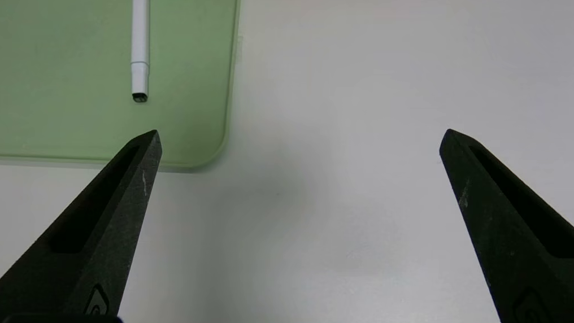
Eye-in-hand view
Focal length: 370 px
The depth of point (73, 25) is 379mm.
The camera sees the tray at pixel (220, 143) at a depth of 344mm.
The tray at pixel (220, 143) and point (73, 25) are 215mm apart.
